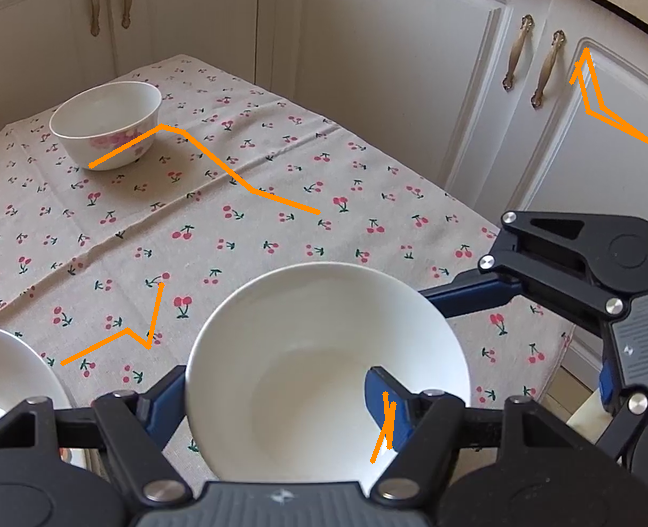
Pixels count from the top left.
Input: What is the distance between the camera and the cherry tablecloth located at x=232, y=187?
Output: 324 mm
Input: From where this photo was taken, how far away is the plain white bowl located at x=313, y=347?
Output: 182 mm
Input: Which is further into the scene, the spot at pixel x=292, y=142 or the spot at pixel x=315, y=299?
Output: the spot at pixel x=292, y=142
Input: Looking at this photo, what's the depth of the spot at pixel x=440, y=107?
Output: 699 mm
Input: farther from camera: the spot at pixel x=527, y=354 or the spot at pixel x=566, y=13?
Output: the spot at pixel x=566, y=13
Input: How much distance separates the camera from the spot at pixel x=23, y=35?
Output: 450 mm
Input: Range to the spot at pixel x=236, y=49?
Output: 861 mm
